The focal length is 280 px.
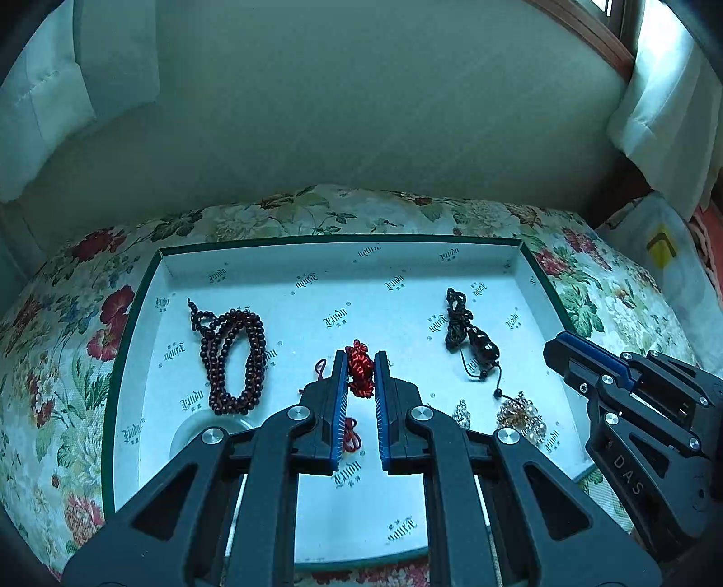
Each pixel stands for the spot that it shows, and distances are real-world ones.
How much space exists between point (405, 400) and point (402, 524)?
0.10m

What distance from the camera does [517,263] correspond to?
240 millimetres

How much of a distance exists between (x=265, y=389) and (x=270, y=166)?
30.6 centimetres

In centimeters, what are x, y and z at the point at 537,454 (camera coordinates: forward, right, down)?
(5.3, 4.6, 4.3)

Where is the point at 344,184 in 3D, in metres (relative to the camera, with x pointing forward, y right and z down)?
(0.395, -0.024, -0.161)

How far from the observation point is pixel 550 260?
308mm

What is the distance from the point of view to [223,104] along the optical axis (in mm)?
258

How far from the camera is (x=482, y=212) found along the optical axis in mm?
352

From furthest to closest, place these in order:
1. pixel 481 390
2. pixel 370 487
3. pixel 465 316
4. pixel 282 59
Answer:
pixel 282 59 → pixel 465 316 → pixel 481 390 → pixel 370 487

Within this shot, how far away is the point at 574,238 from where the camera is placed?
359 millimetres

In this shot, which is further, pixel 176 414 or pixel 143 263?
pixel 143 263

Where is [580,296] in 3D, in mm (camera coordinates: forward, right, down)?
(247, 253, 5)

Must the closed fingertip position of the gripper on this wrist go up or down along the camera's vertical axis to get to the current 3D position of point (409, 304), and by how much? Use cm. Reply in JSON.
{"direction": "up", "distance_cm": 2.5}

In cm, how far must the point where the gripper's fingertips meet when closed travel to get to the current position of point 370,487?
7.8

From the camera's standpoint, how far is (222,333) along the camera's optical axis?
0.18 m

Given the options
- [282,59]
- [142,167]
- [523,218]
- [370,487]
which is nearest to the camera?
[370,487]

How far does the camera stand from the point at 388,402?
82 millimetres

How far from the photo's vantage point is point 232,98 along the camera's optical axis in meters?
0.26

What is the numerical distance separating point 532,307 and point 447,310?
0.09 m

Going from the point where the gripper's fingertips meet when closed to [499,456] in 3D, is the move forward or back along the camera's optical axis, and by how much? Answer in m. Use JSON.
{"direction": "back", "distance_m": 0.074}

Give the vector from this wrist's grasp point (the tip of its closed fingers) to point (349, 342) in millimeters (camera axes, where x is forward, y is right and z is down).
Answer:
(60, -7, 0)

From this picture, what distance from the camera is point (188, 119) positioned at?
25.6 centimetres

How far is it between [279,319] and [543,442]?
8.51 inches

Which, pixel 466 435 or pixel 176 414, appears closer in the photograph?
pixel 466 435

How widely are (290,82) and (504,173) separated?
38.3 cm

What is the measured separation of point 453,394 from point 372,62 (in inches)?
14.51

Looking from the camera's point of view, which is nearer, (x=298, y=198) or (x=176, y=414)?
(x=176, y=414)
